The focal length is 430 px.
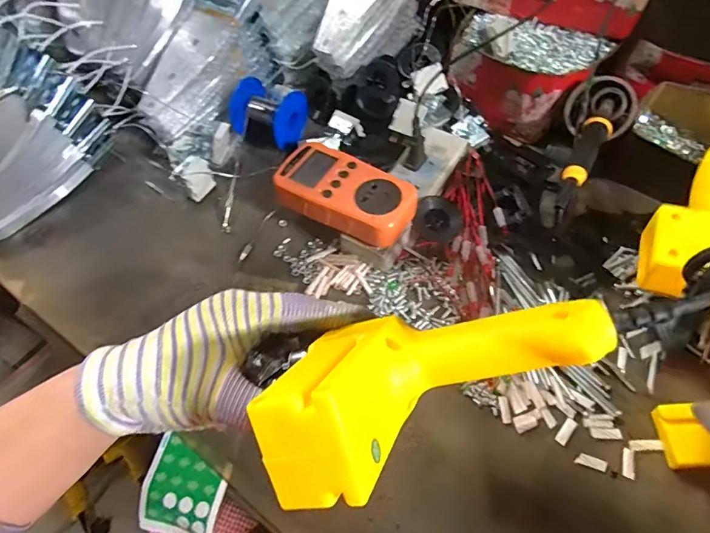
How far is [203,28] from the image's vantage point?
48.0 cm

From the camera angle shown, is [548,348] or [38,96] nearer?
[548,348]

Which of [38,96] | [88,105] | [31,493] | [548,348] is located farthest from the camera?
[88,105]

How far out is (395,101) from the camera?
1.578ft

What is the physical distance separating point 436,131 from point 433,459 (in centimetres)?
33.4

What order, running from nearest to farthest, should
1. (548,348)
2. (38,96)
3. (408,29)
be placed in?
(548,348) < (38,96) < (408,29)

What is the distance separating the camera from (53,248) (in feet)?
1.382

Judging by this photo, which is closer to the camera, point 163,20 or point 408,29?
point 163,20

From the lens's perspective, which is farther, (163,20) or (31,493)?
(163,20)

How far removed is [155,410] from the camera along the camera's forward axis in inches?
9.22

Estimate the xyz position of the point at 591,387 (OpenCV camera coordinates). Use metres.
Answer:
(0.194, 0.099, 0.352)

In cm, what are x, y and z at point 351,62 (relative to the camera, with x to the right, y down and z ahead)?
(-0.5, -24.2, 51.0)

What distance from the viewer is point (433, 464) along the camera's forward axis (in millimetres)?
322

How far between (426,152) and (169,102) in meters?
0.283

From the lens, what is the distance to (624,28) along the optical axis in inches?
18.52

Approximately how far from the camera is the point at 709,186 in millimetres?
370

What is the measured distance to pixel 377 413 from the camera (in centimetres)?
19.9

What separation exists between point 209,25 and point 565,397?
514 millimetres

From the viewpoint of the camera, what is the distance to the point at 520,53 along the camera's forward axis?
18.83 inches

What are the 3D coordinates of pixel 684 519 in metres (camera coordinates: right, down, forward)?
(0.233, 0.178, 0.303)

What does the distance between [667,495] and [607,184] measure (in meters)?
0.309

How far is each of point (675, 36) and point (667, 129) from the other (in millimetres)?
150

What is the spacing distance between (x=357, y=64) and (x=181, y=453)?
1.479 ft
